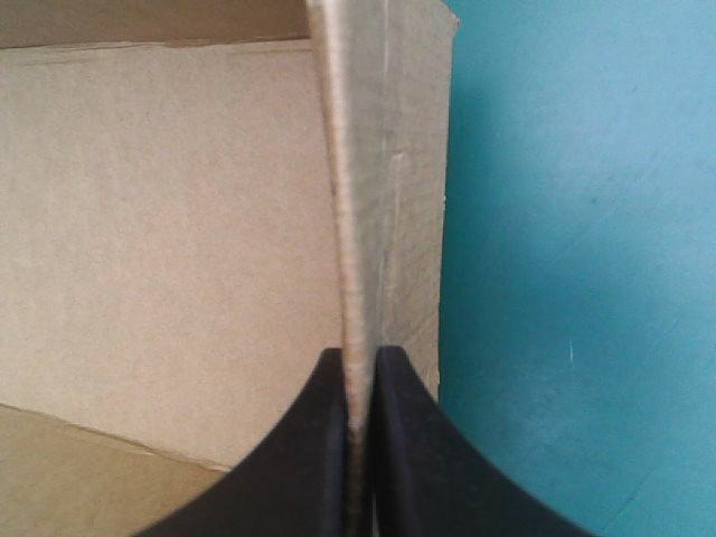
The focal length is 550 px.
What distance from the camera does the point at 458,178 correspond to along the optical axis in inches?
8.56

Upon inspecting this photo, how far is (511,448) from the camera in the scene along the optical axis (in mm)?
215

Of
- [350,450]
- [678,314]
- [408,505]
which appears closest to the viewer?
[408,505]

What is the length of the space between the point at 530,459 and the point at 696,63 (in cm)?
15.2

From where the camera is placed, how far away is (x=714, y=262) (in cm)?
18.7

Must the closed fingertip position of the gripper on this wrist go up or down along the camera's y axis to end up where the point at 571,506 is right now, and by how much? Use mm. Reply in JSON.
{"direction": "down", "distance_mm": 66}

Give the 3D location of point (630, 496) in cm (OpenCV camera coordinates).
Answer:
(9.8, 9.1, 20.0)

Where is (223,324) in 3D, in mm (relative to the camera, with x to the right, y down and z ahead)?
(-53, 33, 219)

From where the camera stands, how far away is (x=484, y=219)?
0.214m

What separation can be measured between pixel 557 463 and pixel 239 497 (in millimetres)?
176

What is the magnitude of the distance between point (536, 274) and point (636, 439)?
6.7 centimetres

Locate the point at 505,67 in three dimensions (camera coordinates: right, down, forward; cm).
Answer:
(5.5, -6.5, 20.8)

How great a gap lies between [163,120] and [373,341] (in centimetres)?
14.3

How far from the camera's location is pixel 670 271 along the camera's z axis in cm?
19.2

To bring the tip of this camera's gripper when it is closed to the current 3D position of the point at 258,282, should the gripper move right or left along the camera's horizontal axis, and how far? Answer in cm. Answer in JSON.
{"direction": "left", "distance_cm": 3.8}

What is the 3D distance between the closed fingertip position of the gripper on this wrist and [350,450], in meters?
0.025

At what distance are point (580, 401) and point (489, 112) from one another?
11.3cm

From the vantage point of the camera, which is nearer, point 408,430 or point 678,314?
point 408,430

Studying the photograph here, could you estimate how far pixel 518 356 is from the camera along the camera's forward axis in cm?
21.2

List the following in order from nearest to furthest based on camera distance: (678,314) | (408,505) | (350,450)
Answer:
1. (408,505)
2. (350,450)
3. (678,314)

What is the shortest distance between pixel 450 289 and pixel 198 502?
0.166 meters

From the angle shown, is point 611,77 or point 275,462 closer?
point 275,462

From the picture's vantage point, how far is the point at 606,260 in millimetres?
199

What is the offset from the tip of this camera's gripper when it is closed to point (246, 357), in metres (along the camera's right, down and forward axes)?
(-0.045, 0.013, 0.096)

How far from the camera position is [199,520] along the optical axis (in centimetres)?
6.1

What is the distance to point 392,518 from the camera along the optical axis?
74mm

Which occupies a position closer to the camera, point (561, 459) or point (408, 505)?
point (408, 505)
